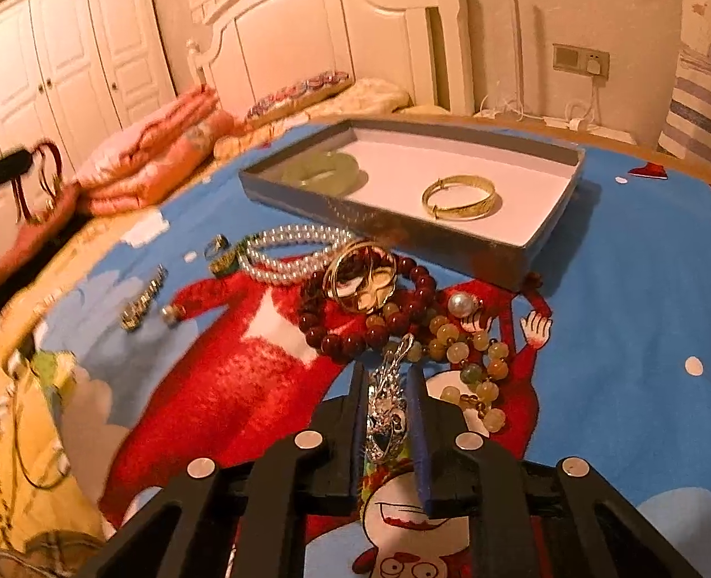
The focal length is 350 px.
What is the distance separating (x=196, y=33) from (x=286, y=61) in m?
0.82

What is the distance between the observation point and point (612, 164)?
0.27m

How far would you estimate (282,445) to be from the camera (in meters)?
0.07

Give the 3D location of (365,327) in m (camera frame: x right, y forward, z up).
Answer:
(0.005, 0.182, -0.020)

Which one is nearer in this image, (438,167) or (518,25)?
(438,167)

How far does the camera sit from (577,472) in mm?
58

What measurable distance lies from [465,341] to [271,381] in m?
0.10

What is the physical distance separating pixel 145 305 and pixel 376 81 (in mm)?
1079

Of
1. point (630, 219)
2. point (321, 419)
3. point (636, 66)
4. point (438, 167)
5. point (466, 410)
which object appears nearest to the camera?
point (321, 419)

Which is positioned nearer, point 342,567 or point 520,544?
point 520,544

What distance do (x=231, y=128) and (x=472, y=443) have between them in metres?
1.40

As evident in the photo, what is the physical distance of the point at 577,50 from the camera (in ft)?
2.17

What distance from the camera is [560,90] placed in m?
0.78

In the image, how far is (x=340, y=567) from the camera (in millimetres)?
98

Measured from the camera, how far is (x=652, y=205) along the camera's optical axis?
0.688 ft

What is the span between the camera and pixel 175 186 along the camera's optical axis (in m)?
1.01

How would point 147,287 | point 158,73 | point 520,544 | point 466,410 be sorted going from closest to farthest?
point 520,544
point 466,410
point 147,287
point 158,73

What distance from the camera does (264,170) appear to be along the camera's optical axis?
0.35 m

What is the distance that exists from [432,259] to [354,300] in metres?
0.06

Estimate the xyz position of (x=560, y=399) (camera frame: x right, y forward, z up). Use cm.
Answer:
(9.0, 12.8, -4.9)

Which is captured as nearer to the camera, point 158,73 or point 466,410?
point 466,410

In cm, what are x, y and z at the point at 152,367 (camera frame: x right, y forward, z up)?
(-13.5, 19.6, -5.1)
